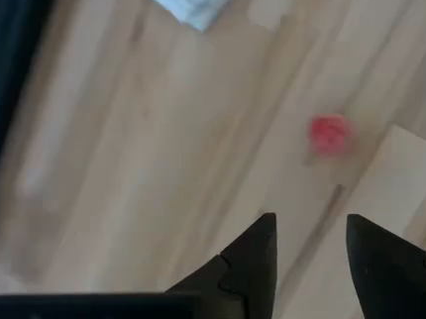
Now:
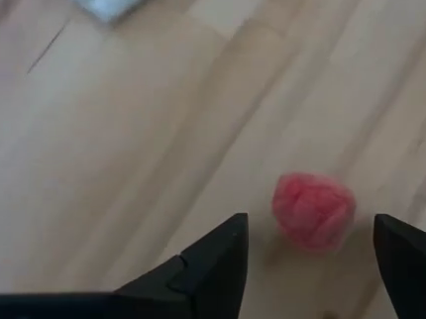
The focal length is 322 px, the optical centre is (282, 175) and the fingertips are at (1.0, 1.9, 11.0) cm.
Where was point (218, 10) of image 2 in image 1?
[264, 11]
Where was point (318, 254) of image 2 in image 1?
[332, 156]
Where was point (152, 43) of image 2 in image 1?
[229, 40]
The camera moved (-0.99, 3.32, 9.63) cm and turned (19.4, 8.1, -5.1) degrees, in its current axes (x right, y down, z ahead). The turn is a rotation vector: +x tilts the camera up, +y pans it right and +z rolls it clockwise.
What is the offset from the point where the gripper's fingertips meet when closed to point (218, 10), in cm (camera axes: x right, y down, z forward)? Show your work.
In image 1: (264, 11)
Lens distortion: small
With the camera's turn undone = (264, 11) rotated by (-19.4, -8.1, 5.1) degrees = (230, 128)
Disparity in y = 128 - 10 = 118 px
Pixels from centre = 128 - 175 = -47 px
Depth = (focal length × move down - pixels from centre × move ahead) / disparity = (322 × 3.32 - (-47) × 9.63) / 118 = (1069.04 - (-452.61)) / 118 = 1521.65 / 118 = 12.9 cm
Right of the camera = (x - centre x) × depth / focal length = (218 - 282) × 12.9 / 322 = -2.6 cm
Down from the camera = (y - centre y) × depth / focal length = (10 - 175) × 12.9 / 322 = -6.6 cm
Offset = (right, down, depth) - fingertips = (-2.6, -6.6, 12.9) - (1.0, 1.9, 11.0) = (-3.6, -8.5, 1.9) cm
Between the fingers? no
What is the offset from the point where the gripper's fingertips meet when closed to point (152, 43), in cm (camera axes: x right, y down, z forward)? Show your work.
In image 1: (229, 40)
Lens distortion: small
With the camera's turn undone = (229, 40) rotated by (-19.4, -8.1, 5.1) degrees = (194, 148)
Disparity in y = 148 - 43 = 105 px
Pixels from centre = 148 - 175 = -27 px
Depth = (focal length × move down - pixels from centre × move ahead) / disparity = (322 × 3.32 - (-27) × 9.63) / 105 = (1069.04 - (-260.01)) / 105 = 1329.05 / 105 = 12.7 cm
Right of the camera = (x - centre x) × depth / focal length = (152 - 282) × 12.7 / 322 = -5.1 cm
Down from the camera = (y - centre y) × depth / focal length = (43 - 175) × 12.7 / 322 = -5.2 cm
Offset = (right, down, depth) - fingertips = (-5.1, -5.2, 12.7) - (1.0, 1.9, 11.0) = (-6.1, -7.1, 1.7) cm
Between the fingers? no
